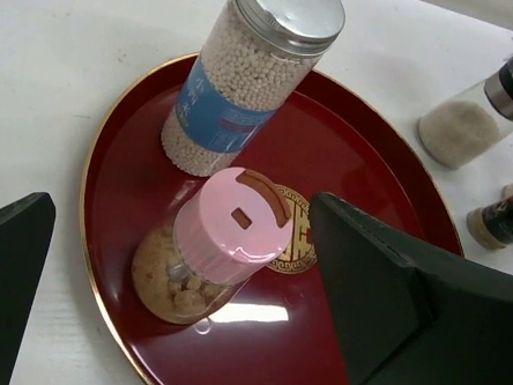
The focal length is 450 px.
fingertips to the round red tray at (352, 158) under 20 inches? (yes/no) Yes
If the jaws kept going straight ahead, would they pass within 1 inch of the short pink-capped jar at (220, 245)? (yes/no) No
Tell me how much farther the gripper must advance to line up with the short pink-capped jar at (220, 245). Tell me briefly. About 0.4 inches along the axis.
